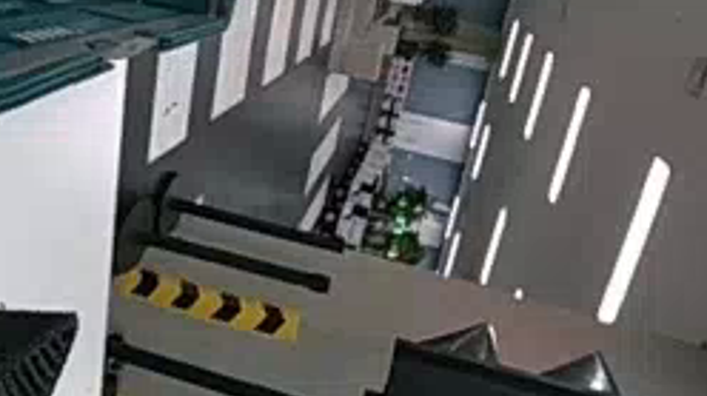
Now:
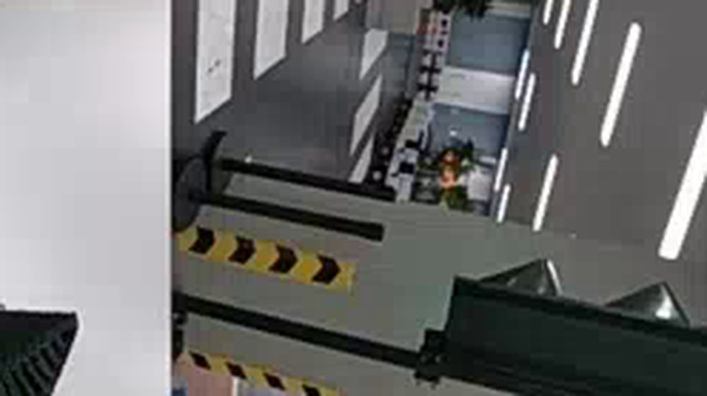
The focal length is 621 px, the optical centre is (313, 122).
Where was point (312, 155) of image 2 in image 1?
[264, 195]
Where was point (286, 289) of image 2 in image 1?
[228, 338]
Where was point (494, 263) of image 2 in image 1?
[437, 322]
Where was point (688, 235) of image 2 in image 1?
[626, 299]
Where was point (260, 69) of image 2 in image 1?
[218, 111]
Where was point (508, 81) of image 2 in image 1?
[464, 130]
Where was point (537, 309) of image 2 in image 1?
[477, 376]
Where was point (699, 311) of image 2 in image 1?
[632, 379]
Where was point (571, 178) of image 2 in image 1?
[519, 231]
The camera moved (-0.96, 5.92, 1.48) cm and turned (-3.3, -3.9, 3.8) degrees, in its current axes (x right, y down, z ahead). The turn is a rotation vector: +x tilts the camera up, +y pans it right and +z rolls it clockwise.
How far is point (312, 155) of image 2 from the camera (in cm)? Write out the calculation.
Same point in image 1: (264, 195)
Lens distortion: small
Without the rotation = (264, 195) rotated by (3.3, 3.9, -3.8) degrees = (310, 160)
Shift in y = 160 - 155 = 5 px, too small to triangulate
Depth by eye ≈ 533.8 cm
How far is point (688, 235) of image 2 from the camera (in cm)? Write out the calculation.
Same point in image 1: (626, 299)
Lens distortion: small
Without the rotation = (626, 299) rotated by (3.3, 3.9, -3.8) degrees = (686, 244)
Shift in y = 244 - 235 = 9 px, too small to triangulate
Depth by eye ≈ 392.9 cm
